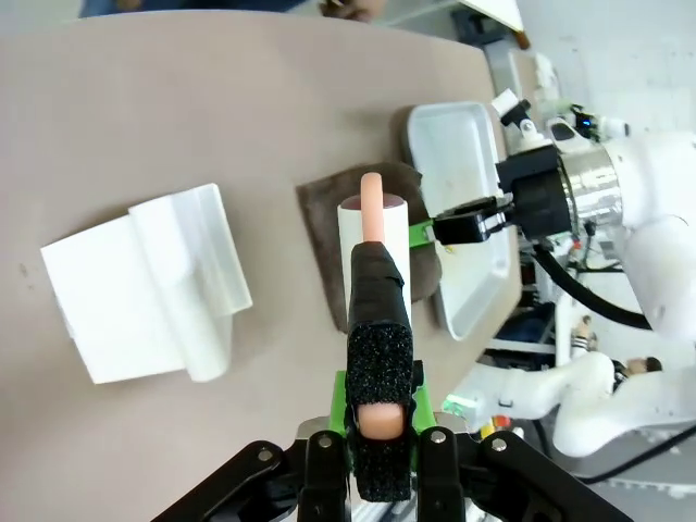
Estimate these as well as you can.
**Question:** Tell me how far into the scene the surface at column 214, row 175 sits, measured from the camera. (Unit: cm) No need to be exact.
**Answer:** The depth is 31 cm.

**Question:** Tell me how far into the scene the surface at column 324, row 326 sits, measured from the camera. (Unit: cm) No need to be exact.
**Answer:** The depth is 41 cm.

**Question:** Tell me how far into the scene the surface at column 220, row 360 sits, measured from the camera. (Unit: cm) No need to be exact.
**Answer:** The depth is 22 cm.

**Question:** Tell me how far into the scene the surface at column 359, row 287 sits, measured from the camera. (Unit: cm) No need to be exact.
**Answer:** The depth is 13 cm.

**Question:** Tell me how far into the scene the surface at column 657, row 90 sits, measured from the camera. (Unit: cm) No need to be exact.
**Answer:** The depth is 227 cm.

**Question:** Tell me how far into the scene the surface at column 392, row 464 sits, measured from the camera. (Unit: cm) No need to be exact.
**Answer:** The depth is 11 cm.

